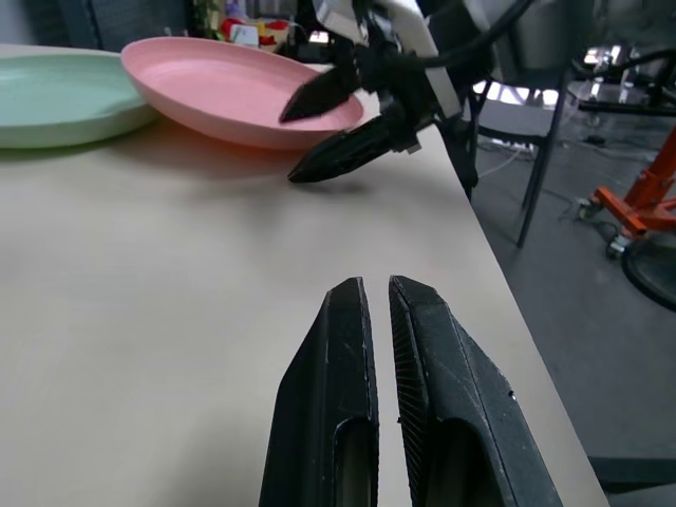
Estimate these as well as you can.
Camera distance of the spot at pixel column 163, row 72?
A) 0.35 m
B) 0.72 m
C) 2.95 m
D) 1.45 m
A
Where along the depth axis is the spot at pixel column 476, row 22, counting from the camera?
A) 0.23 m
B) 0.50 m
C) 0.11 m
D) 1.09 m
A
Which has the lower depth value, the spot at pixel column 408, row 247 or the spot at pixel column 185, row 121?
A) the spot at pixel column 185, row 121
B) the spot at pixel column 408, row 247
B
What's the z-distance of the spot at pixel column 450, row 199 from the camera?
A) 1.86 m
B) 0.28 m
C) 0.53 m
D) 0.99 m
B
Camera distance of the spot at pixel column 423, row 31?
A) 0.21 m
B) 0.04 m
C) 0.07 m
D) 0.12 m
A
Need depth of the spot at pixel column 491, row 338 from the camera.
A) 0.19 m
B) 0.11 m
C) 0.06 m
A
how far apart the spot at pixel column 491, row 338 and the spot at pixel column 185, row 121
A) 0.12 m
B) 0.23 m
B
